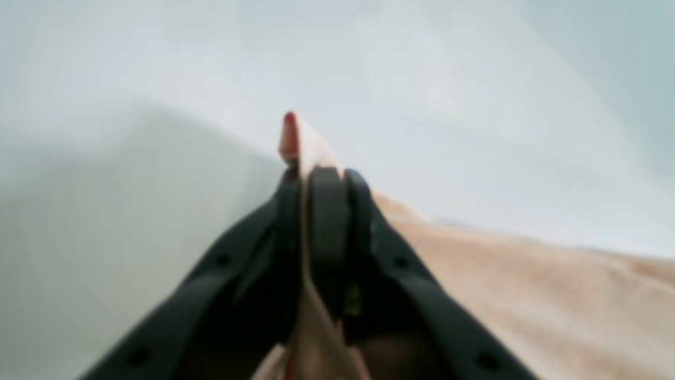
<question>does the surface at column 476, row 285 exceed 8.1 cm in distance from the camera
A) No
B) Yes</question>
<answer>B</answer>
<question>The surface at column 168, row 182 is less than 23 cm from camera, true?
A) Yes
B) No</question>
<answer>A</answer>
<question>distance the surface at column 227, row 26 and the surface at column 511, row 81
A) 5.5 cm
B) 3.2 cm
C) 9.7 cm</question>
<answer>C</answer>
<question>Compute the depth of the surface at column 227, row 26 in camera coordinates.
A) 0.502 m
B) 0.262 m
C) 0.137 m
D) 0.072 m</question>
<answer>C</answer>
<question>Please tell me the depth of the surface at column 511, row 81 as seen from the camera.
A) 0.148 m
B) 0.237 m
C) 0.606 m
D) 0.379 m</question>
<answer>A</answer>
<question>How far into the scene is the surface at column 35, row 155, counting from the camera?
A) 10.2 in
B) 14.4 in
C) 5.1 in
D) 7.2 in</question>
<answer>C</answer>
